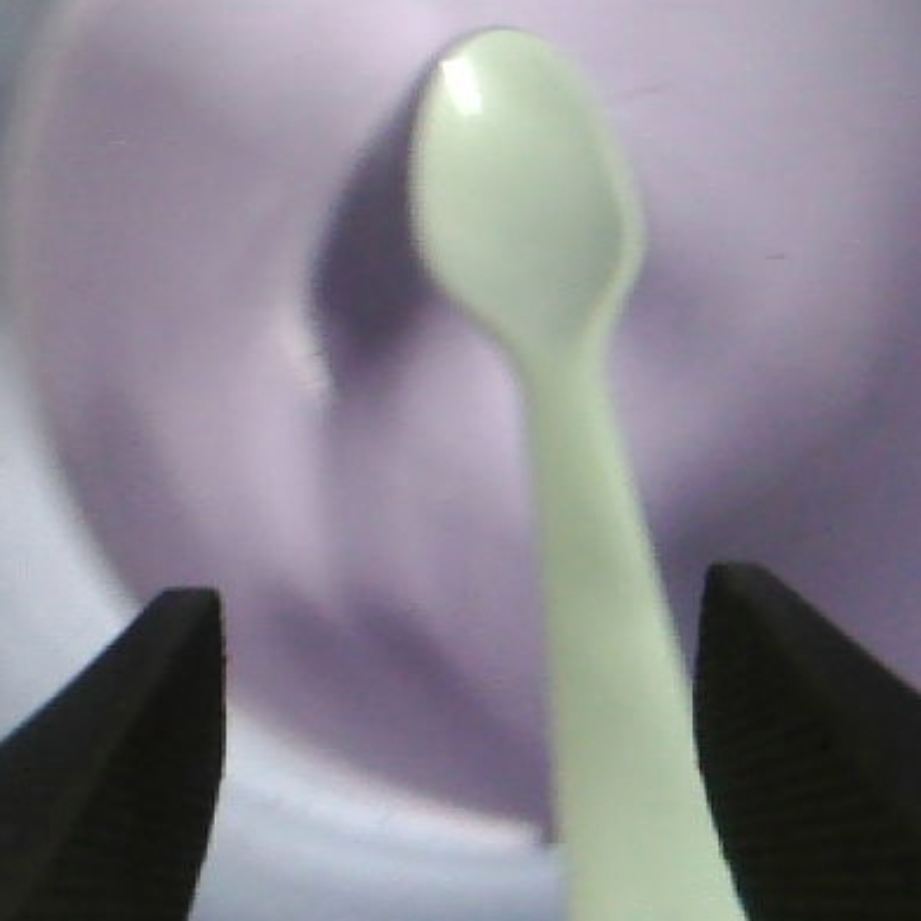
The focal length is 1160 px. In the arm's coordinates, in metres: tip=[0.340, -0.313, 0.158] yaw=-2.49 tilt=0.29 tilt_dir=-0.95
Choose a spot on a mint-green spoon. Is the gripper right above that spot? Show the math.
Mint-green spoon: at (521, 187)
Spot straight below the gripper: (447, 519)
Offset right in the image ≈ 0.010 m
Offset up in the image ≈ 0.051 m
Image right, in the arm's axes = (cos(yaw), sin(yaw)) = (cos(-2.49), sin(-2.49)) = (-0.795, -0.606)
Image up, in the arm's axes = (-sin(yaw), cos(yaw)) = (0.606, -0.795)
Move = offset right × image right + offset up × image up = 0.010 × (-0.795, -0.606) + 0.051 × (0.606, -0.795) = (0.023, -0.047) m
New position = tip + move = (0.340, -0.313) + (0.023, -0.047) = (0.363, -0.360) m
Distance to move = √(0.023² + (-0.047)²) = 0.052 m
Lined up (within 0.02 m)? 0.052 ≥ 0.02, so no
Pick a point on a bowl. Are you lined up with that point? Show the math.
Bowl: at (93, 333)
Spot straight below the gripper: (447, 519)
Offset right in the image ≈ -0.045 m
Offset up in the image ≈ 0.030 m
Image right, in the arm's axes = (cos(yaw), sin(yaw)) = (cos(-2.49), sin(-2.49)) = (-0.795, -0.606)
Image up, in the arm's axes = (-sin(yaw), cos(yaw)) = (0.606, -0.795)
Move = offset right × image right + offset up × image up = -0.045 × (-0.795, -0.606) + 0.030 × (0.606, -0.795) = (0.054, 0.003) m
New position = tip + move = (0.340, -0.313) + (0.054, 0.003) = (0.394, -0.310) m
Distance to move = √(0.054² + 0.003²) = 0.054 m
Lined up (within 0.02 m)? 0.054 ≥ 0.02, so no
